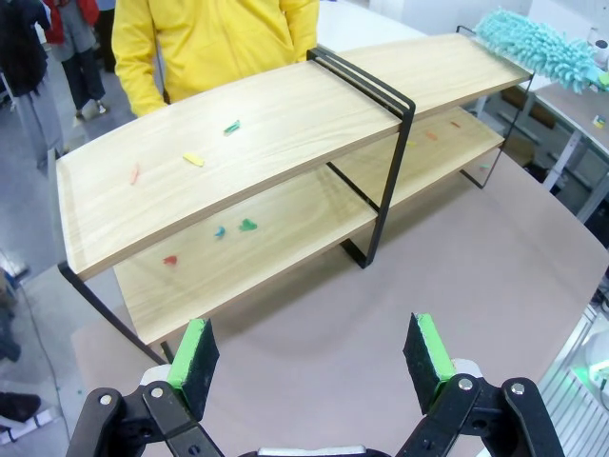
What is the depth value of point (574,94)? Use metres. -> 1.418
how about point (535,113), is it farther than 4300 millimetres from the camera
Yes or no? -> no
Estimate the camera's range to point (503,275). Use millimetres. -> 654
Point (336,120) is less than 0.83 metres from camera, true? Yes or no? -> yes
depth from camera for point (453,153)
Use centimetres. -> 63.5
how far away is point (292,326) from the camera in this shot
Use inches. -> 23.4
